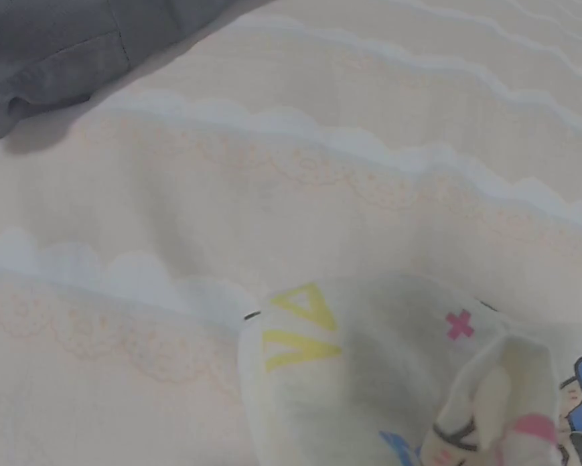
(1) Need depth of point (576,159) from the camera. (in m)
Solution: 0.137 m.
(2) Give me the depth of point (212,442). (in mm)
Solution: The camera is 82 mm from point (212,442).
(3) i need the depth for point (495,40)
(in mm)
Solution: 194 mm.
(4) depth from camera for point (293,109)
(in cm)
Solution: Its depth is about 14.7 cm.
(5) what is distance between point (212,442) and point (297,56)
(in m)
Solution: Straight line: 0.163 m.
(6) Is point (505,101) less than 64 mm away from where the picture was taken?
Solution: No.
